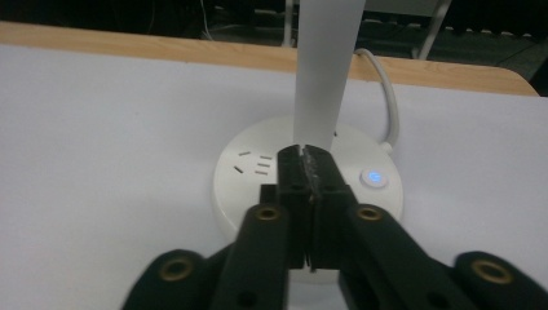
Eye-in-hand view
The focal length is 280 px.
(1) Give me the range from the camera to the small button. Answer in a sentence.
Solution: Seen from the camera, the small button lies at a depth of 0.171 m.
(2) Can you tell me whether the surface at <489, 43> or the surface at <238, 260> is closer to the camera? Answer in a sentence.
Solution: Of the two, the surface at <489, 43> and the surface at <238, 260>, the one nearest the camera is the surface at <238, 260>.
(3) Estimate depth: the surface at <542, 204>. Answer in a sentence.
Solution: Measured from the camera, the surface at <542, 204> is 0.197 m away.
